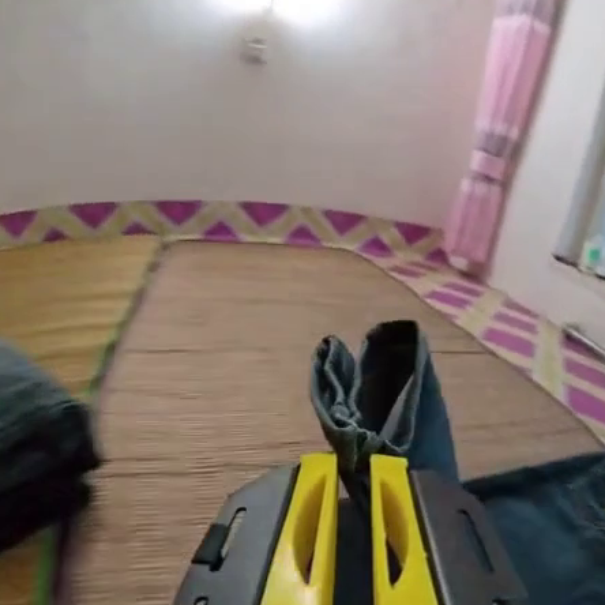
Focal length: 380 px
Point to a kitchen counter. I'd need a view that shows the kitchen counter, and this one doesn't.
Tell me the distance between the camera and pixel x=395, y=230. 2.24 m
is pixel x=48, y=480 further away than 0.6 m from cam
Yes or no? no
From the camera, how far is the woven mat at x=205, y=359? 0.82 m
